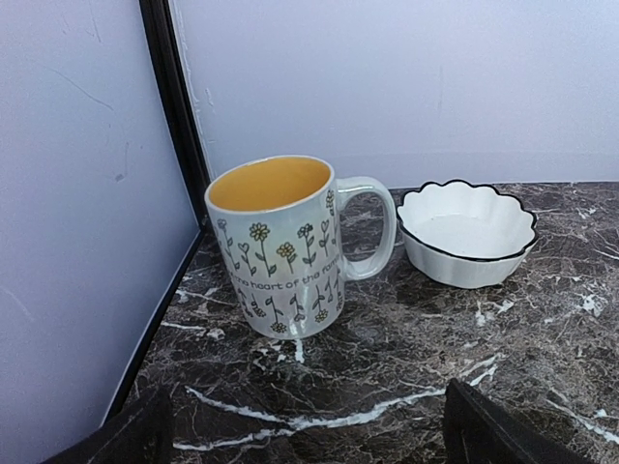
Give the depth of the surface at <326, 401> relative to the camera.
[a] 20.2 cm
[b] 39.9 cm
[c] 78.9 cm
a
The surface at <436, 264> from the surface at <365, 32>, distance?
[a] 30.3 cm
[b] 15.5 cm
a
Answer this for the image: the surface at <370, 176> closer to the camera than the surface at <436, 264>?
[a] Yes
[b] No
b
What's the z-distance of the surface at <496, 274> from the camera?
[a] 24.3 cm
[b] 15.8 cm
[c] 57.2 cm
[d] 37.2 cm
a
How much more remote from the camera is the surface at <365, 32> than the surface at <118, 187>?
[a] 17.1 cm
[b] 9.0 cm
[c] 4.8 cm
c
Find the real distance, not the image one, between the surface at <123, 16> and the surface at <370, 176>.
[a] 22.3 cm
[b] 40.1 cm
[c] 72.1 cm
b
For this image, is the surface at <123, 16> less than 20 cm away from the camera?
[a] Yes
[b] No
b
